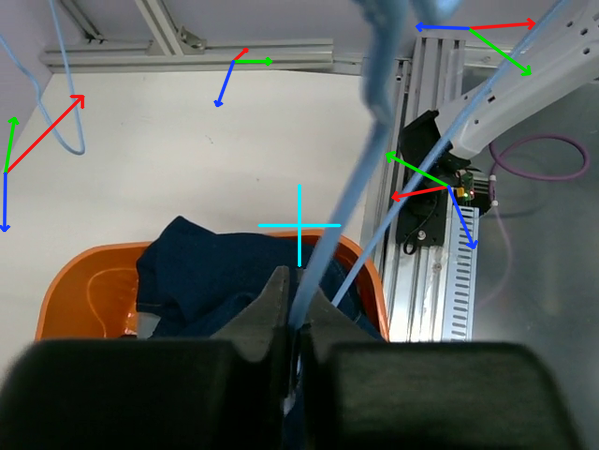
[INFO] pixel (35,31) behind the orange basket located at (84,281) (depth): 27.5 centimetres
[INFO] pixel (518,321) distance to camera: 50.1 centimetres
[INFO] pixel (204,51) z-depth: 70.2 centimetres
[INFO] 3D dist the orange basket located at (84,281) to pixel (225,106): 40.2 centimetres
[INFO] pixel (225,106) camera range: 69.0 centimetres
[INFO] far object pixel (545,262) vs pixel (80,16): Pixel (80,16)
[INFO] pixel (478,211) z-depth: 55.9 centimetres
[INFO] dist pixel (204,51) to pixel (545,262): 69.2 centimetres
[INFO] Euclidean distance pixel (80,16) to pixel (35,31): 11.1 centimetres
